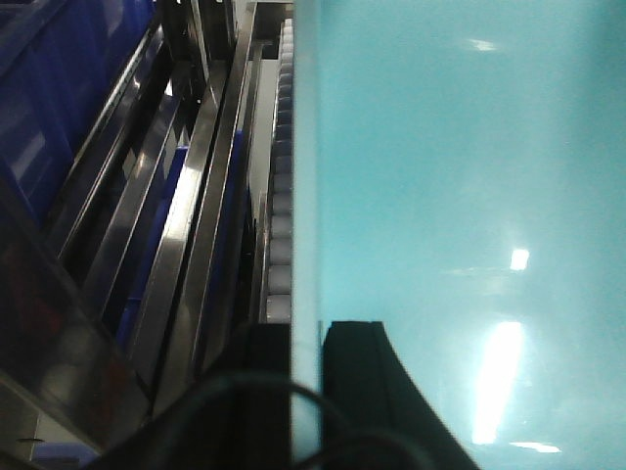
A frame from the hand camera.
Input: how far away is the bin wall at pixel column 460, row 195 from the camera in this shot
Output: 20.8 cm.
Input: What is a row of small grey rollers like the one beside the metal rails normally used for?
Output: Letting boxes or bins slide along easily.
Input: what is distance between point column 401, row 52 and the bin wall at pixel column 460, row 195
Output: 6.6 cm.
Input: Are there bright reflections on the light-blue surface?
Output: Yes, several.
Input: dist point column 130, row 227 to point column 326, row 386?
Output: 47.7 cm.
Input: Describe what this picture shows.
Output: A close view of a smooth, shiny light-blue surface with a raised edge, beside metal rails, a row of grey rollers and a dark blue plastic container, with dark blurry gripper parts at the bottom.
